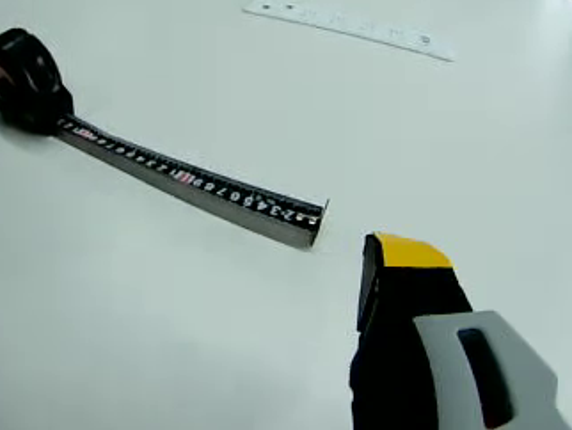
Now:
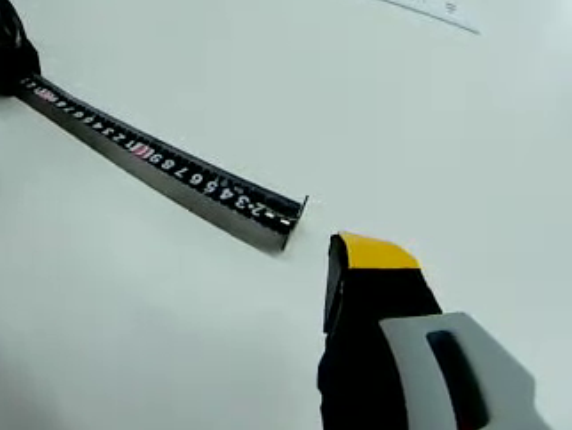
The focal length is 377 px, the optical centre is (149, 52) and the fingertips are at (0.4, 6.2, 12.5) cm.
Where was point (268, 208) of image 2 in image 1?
[297, 213]
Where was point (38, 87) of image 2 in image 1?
[75, 127]
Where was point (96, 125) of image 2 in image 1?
[139, 158]
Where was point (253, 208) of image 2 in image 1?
[285, 214]
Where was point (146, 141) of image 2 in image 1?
[187, 169]
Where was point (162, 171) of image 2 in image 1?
[206, 192]
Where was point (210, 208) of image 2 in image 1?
[250, 219]
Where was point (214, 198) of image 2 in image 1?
[252, 209]
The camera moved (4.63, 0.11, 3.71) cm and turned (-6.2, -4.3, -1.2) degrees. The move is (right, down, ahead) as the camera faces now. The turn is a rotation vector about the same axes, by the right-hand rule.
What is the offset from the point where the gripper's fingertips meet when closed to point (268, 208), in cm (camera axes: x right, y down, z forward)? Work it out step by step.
Match in image 1: (297, 213)
Lens distortion: too large to triangulate
Depth ≈ 17.5 cm
Right of the camera ≈ 6.1 cm
Down from the camera ≈ 8.0 cm
Offset = (right, down, depth) - fingertips = (6.1, 8.0, 17.5) - (0.4, 6.2, 12.5) = (5.7, 1.8, 5.0) cm
Between the fingers? no
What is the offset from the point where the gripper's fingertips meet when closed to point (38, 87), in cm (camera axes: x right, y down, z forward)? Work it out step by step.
Match in image 1: (75, 127)
Lens distortion: small
Corrected for the turn = (75, 127) rotated by (6.2, 4.3, 1.2) degrees = (104, 83)
Parallax in x = 104 - 38 = 66 px
Pixels from centre = 104 - 149 = -45 px
Depth = (focal length · move right - pixels from centre · move ahead) / parallax = (377 · 4.63 - (-45) · 3.71) / 66 = (1745.51 - (-166.95)) / 66 = 1912.46 / 66 = 29.0 cm
Right of the camera ≈ -8.9 cm
Down from the camera ≈ 2.8 cm
Offset = (right, down, depth) - fingertips = (-8.9, 2.8, 29.0) - (0.4, 6.2, 12.5) = (-9.3, -3.4, 16.5) cm
Between the fingers? no
